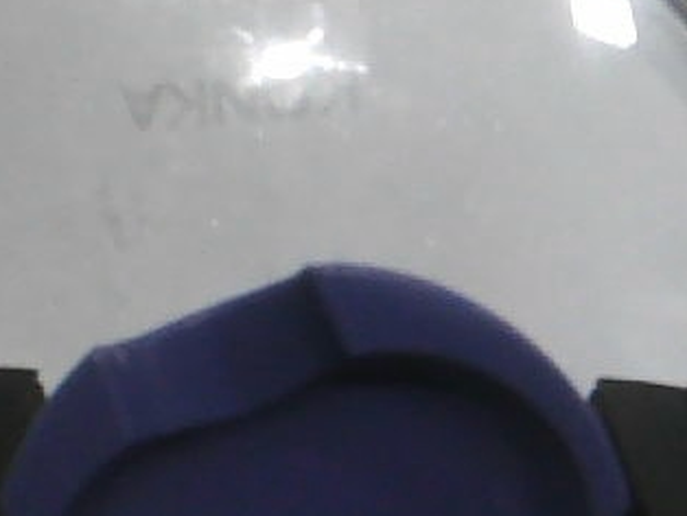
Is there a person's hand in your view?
No, there is no hand in view.

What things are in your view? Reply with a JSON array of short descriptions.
["rounded blue-purple object with a raised rim", "two dark gripper fingers", "pale grey surface", "faint upside-down lettering", "bright reflections"]

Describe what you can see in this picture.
A rounded, dark blue-purple object with a raised rim sits between two dark gripper fingers, in front of a pale grey surface with bright reflections and faint upside-down lettering.

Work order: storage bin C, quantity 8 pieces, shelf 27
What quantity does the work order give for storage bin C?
The work order gives a quantity of 8 pieces.

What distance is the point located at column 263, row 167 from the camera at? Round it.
I'd say 16 cm.

